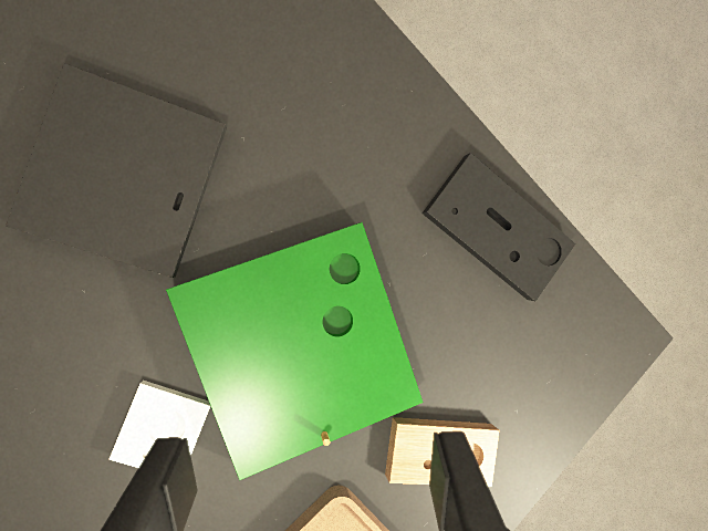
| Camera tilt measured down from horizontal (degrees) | 79 |
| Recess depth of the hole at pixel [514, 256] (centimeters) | 0.7 |
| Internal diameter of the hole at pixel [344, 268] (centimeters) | 2.9 |
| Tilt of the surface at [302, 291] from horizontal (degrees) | 0 |
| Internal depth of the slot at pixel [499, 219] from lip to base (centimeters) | 0.9 |
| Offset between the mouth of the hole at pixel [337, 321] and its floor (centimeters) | 1.2 |
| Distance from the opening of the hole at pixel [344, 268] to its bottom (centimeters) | 1.2 |
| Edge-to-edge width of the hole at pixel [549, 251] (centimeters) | 3.0 |
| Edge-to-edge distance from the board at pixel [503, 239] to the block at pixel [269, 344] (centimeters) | 6.9 |
